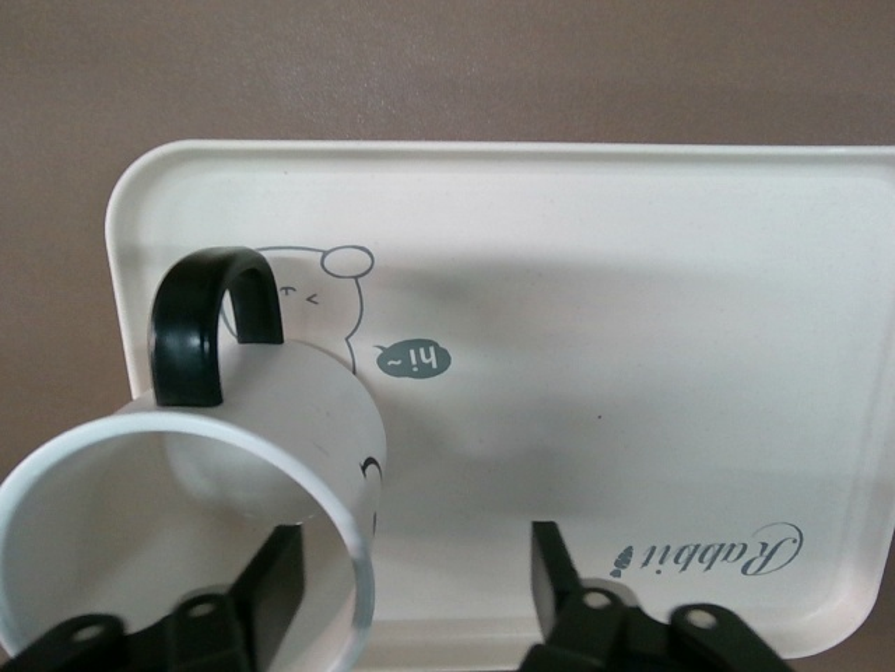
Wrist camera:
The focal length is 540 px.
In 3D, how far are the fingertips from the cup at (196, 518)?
Roughly 0.102 metres.
